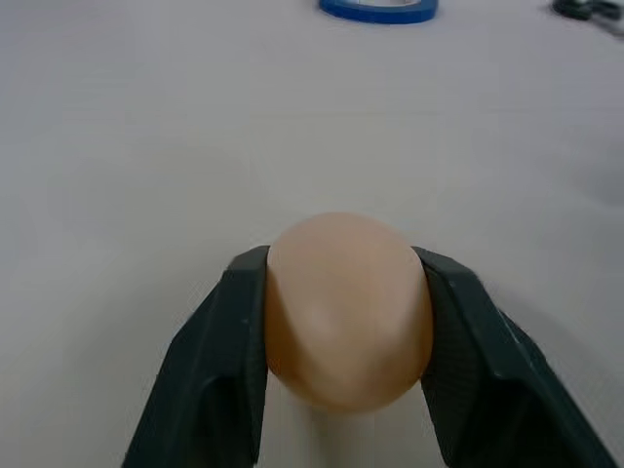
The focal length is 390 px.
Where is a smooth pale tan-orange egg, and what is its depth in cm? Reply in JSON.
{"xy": [348, 306], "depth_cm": 7.2}
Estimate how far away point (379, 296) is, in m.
0.073
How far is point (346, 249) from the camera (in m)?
0.080
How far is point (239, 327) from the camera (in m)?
0.063
